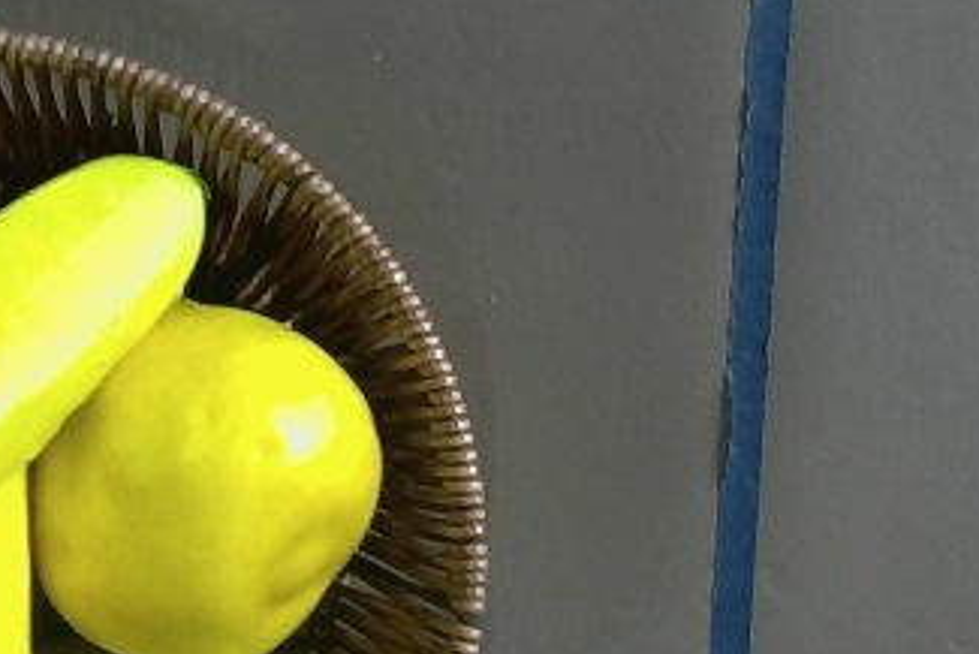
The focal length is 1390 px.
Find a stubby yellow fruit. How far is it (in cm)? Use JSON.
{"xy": [200, 501], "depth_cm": 27.9}
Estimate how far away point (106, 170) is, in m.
0.290
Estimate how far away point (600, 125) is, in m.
0.351
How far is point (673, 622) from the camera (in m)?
0.356
